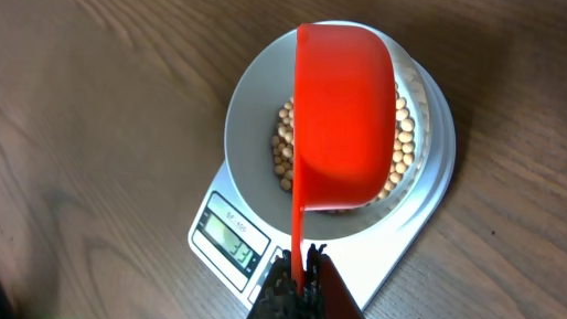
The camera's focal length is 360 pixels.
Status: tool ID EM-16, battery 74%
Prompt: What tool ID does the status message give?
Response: EM-16

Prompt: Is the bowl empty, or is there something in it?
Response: The bowl has small, round, beige pieces in it.

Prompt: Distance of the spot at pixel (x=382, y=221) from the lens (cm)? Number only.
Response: 17.1

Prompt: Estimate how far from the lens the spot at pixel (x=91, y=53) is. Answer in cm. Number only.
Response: 43.4

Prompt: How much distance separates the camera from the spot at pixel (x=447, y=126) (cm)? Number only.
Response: 21.6

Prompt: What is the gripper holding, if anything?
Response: It is holding a red utensil that looks like a spatula or spoon.

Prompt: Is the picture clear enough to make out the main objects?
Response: Yes, clear enough

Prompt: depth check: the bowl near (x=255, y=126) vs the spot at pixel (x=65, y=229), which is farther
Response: spot at pixel (x=65, y=229)

